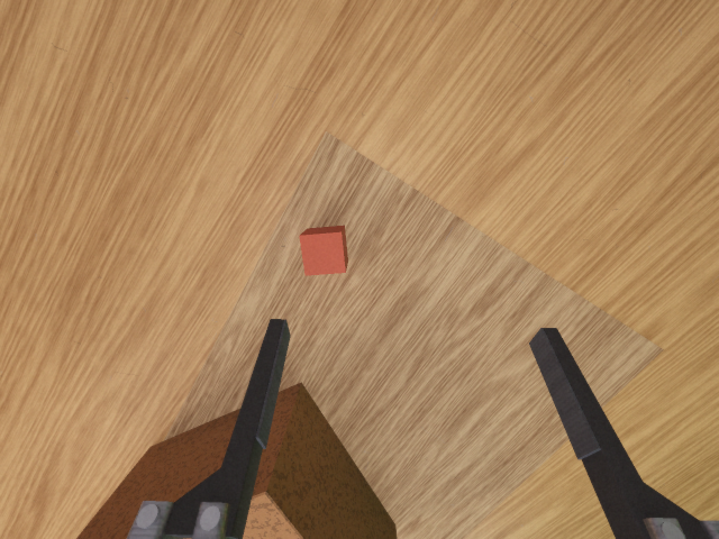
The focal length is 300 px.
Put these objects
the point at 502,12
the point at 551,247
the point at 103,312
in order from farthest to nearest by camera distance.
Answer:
the point at 103,312, the point at 551,247, the point at 502,12

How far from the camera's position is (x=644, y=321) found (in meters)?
0.22

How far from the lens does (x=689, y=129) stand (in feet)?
0.60

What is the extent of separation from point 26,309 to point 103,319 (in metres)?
0.06

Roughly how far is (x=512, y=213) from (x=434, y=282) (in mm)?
68

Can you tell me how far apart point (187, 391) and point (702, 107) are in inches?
15.89

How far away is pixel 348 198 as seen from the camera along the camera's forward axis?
20.0 cm

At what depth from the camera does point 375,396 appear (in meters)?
0.25

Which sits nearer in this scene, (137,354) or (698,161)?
(698,161)

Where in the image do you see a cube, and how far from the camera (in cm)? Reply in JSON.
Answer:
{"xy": [324, 250], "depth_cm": 18.5}

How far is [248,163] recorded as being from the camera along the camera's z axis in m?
0.20

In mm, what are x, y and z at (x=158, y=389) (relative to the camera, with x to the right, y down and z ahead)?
(-166, 99, 251)

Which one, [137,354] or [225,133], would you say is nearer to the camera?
[225,133]

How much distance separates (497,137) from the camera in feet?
0.61

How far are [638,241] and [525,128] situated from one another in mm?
111

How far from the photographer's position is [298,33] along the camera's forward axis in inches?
6.85

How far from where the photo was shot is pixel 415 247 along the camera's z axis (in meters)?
0.21

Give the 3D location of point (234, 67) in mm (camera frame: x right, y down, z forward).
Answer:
(-74, -120, 180)
